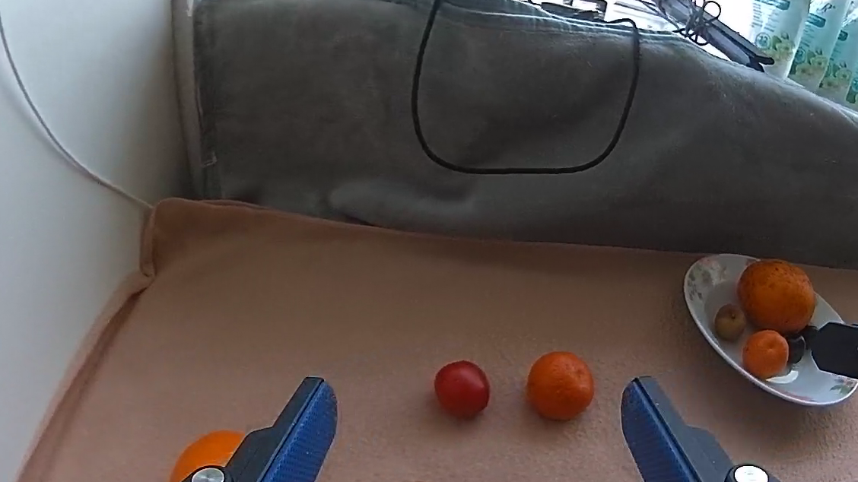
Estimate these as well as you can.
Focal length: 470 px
Query: Which side of the orange seen at <203, 454> is the inner side, facing the mandarin seen at <560, 383>, in the image, right or left? Format: JSON
Result: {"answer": "right"}
Query: A robot computes the horizontal offset from the orange seen at <203, 454> to the mandarin seen at <560, 383> in image pixels, with x increasing rightward. Is that offset positive or negative? Format: JSON
Result: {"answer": "positive"}
